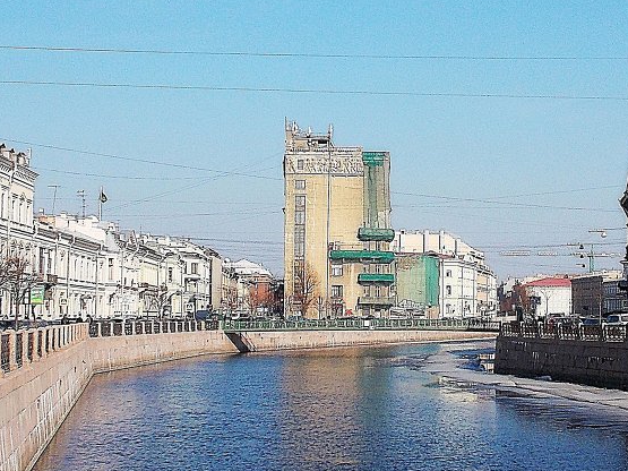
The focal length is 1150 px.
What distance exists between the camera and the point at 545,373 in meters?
61.8

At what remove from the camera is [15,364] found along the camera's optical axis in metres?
25.0

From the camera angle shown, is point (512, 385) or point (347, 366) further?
point (347, 366)

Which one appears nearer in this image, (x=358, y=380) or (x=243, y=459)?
(x=243, y=459)

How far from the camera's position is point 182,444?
30.9 m

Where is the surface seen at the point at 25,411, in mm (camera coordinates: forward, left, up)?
(24707, 6012, -3709)

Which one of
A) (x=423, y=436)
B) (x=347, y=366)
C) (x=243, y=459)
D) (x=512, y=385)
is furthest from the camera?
(x=347, y=366)

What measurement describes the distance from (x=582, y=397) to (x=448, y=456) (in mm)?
19696

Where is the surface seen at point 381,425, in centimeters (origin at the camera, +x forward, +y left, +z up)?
(3657, -217, -608)

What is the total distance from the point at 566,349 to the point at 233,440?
31366 millimetres

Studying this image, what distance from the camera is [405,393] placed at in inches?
2035

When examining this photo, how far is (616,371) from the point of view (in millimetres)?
51281

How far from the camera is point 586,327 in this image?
56.9 meters

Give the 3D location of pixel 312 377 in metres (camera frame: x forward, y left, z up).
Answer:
(65.22, 0.05, -8.06)

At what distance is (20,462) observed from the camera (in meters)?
23.2

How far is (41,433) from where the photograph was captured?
93.8ft

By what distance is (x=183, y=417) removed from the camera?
129 ft

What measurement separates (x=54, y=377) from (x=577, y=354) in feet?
100

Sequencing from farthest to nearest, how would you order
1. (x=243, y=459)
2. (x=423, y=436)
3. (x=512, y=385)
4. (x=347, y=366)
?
(x=347, y=366) > (x=512, y=385) > (x=423, y=436) > (x=243, y=459)

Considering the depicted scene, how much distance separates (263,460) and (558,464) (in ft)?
23.0

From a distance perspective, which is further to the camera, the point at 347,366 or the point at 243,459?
the point at 347,366

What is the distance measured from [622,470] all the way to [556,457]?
2669mm

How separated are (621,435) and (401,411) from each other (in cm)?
1113
